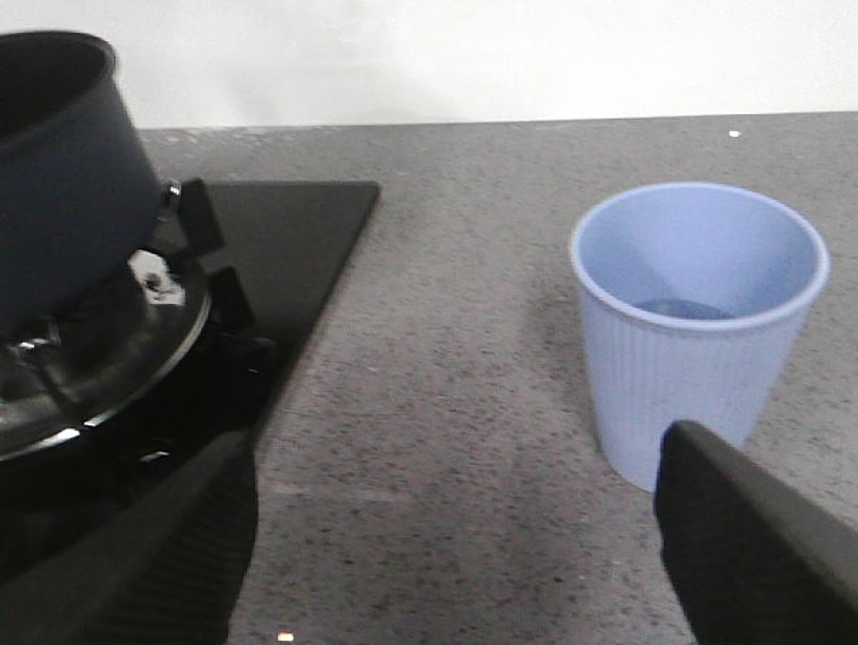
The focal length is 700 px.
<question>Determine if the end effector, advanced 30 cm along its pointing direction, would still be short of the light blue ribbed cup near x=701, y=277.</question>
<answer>No</answer>
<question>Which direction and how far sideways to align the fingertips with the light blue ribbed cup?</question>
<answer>9.6 cm to the right</answer>
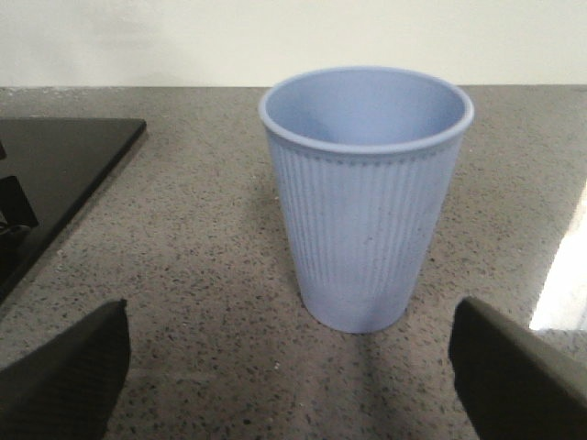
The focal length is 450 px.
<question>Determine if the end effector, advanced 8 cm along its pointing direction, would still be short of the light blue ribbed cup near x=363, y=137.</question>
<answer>Yes</answer>
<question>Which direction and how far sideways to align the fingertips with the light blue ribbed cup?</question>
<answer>3.1 cm to the right</answer>
